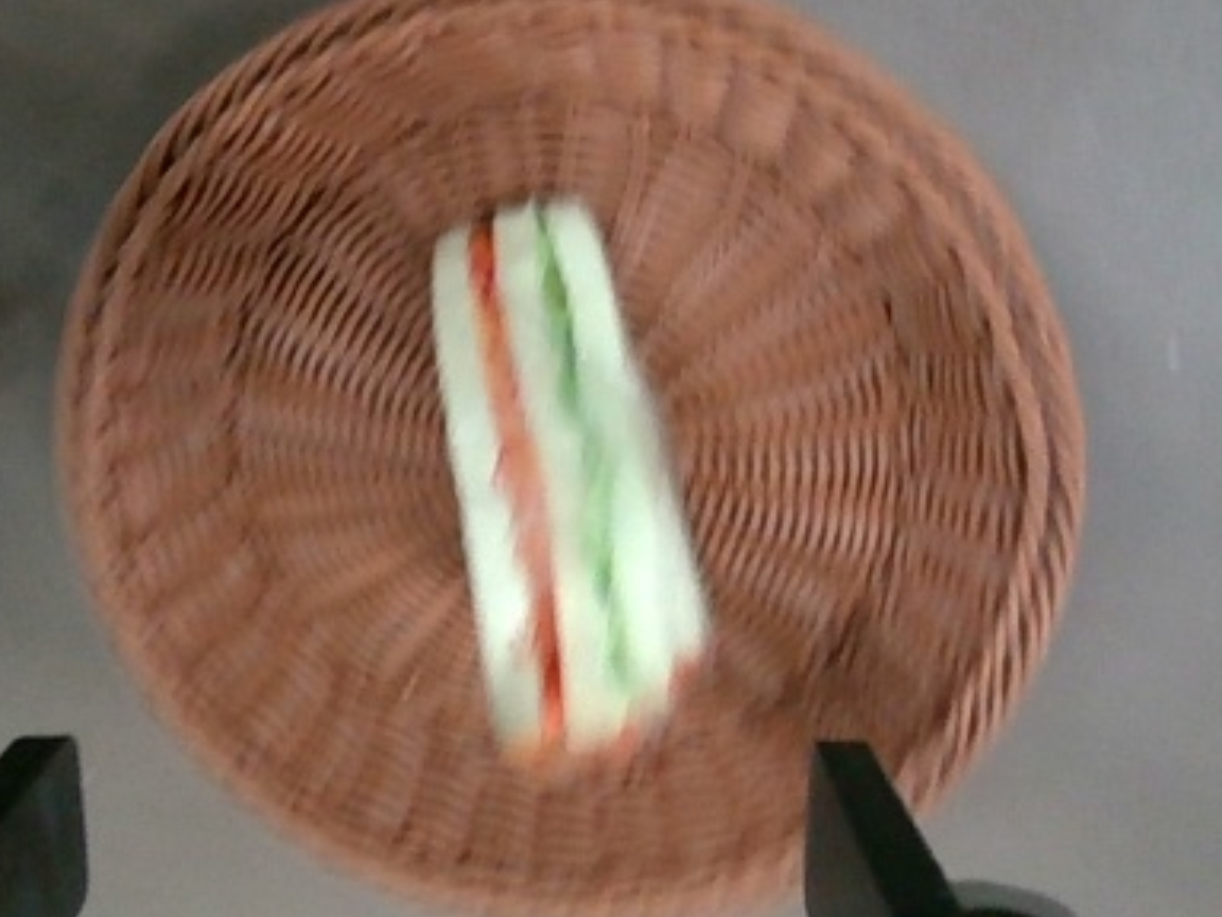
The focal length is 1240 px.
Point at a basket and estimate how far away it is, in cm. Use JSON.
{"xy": [237, 189], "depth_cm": 35.7}
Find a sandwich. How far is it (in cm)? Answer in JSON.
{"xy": [561, 482], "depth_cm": 31.1}
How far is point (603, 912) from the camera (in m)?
0.381
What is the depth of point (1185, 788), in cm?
40.9
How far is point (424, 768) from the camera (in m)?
0.414
